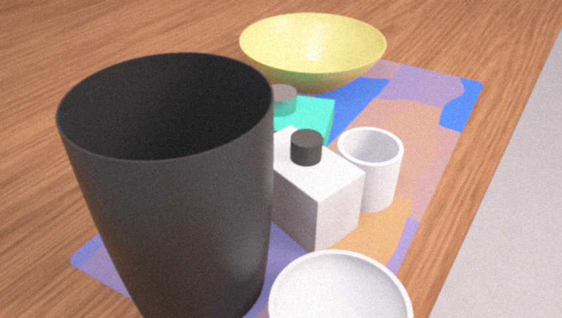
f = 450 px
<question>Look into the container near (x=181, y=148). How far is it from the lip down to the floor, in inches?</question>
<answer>5.8</answer>
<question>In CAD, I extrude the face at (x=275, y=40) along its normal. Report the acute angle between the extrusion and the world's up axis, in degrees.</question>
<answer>47</answer>
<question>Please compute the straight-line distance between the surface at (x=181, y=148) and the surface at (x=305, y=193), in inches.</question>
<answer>3.7</answer>
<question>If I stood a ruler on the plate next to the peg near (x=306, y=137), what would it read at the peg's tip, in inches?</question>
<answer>0.7</answer>
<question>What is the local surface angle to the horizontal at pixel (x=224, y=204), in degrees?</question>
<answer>89</answer>
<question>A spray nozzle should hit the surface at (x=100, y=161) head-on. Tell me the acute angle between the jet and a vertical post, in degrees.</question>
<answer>89</answer>
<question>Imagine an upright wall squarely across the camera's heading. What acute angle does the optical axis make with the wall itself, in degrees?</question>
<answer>52</answer>
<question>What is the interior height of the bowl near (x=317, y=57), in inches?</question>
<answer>1.9</answer>
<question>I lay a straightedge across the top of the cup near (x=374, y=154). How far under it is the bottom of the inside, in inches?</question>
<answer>1.9</answer>
